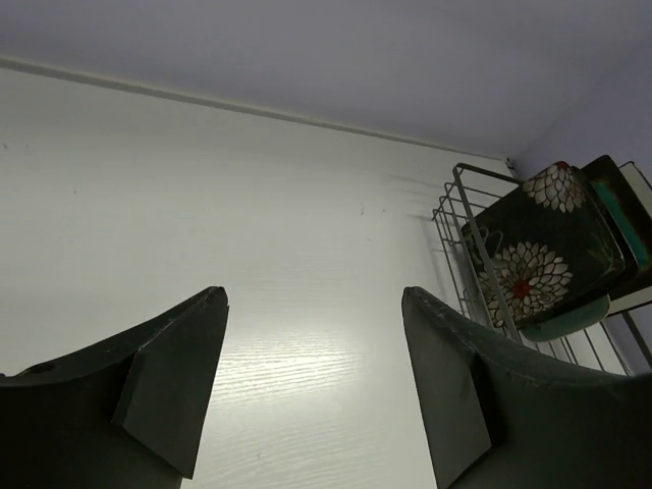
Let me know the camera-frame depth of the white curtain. There isn't a white curtain in this view.
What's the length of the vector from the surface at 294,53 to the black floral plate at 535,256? Roughly 47.4 centimeters in a straight line.
